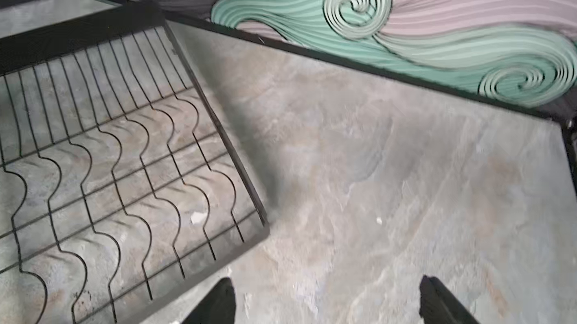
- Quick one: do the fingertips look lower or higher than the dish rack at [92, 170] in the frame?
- Lower.
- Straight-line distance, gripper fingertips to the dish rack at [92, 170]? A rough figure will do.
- 42 centimeters.
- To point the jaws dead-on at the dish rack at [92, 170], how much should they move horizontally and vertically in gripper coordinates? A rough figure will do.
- Left by 31 centimeters; down by 12 centimeters.
